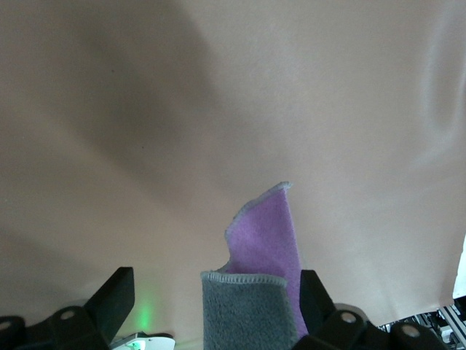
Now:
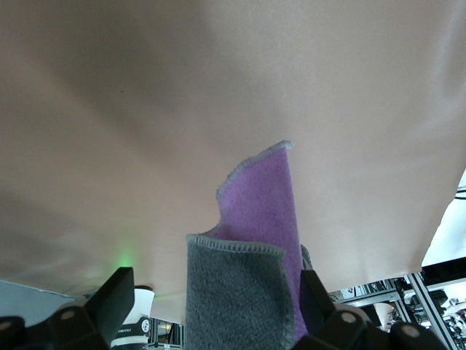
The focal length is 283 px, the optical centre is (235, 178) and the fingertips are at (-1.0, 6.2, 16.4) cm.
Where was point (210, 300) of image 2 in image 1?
[224, 329]
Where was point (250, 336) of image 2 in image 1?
out of view
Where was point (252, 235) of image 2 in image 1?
[257, 269]
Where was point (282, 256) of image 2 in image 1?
[284, 285]
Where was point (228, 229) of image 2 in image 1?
[237, 265]
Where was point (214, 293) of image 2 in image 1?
[227, 322]
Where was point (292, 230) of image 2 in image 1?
[293, 262]
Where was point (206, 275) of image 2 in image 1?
[219, 307]
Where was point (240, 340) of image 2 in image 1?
out of view
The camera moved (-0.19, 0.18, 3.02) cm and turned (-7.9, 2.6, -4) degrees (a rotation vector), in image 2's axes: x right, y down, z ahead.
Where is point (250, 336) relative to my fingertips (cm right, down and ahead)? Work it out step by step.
In image 1: out of view, so can't triangulate
Depth by eye: about 16.1 cm
Right of the camera = (x - centre x) * depth / focal length = (250 - 235) * 16.1 / 283 = 0.9 cm
Down from the camera = (y - centre y) * depth / focal length = (336 - 178) * 16.1 / 283 = 9.0 cm
Offset = (right, down, depth) - fingertips = (0.9, 9.0, 16.1) - (-1.0, 6.2, 16.4) = (1.9, 2.8, -0.3) cm
If I closed now, would that point be between the fingertips? no
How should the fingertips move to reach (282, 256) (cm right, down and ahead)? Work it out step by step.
In image 1: (284, 285)
Lens distortion: too large to triangulate
Depth by eye: about 16.9 cm
Right of the camera = (x - centre x) * depth / focal length = (282 - 235) * 16.9 / 283 = 2.8 cm
Down from the camera = (y - centre y) * depth / focal length = (256 - 178) * 16.9 / 283 = 4.7 cm
Offset = (right, down, depth) - fingertips = (2.8, 4.7, 16.9) - (-1.0, 6.2, 16.4) = (3.8, -1.5, 0.5) cm
If I closed now, would that point be between the fingertips? maybe
